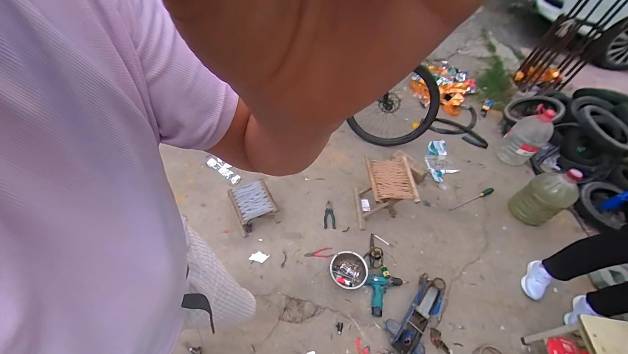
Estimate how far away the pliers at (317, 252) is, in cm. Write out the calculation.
Edges: (305, 253), (332, 249)
Physical span parallel to the image plane ≈ 14.3 cm
Apparent span = sqrt((332 - 305)^2 + (253 - 249)^2) = 27 px
Focal length ≈ 270 px
Depth = focal length * physical span / apparent span = 270 * 14.3 / 27 = 143.0 cm
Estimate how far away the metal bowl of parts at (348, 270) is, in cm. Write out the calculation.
Edges: (329, 270), (368, 270)
Physical span parallel to the image plane ≈ 19.8 cm
Apparent span = 368 - 329 = 39 px
Depth = focal length * physical span / apparent span = 270 * 19.8 / 39 = 137.1 cm
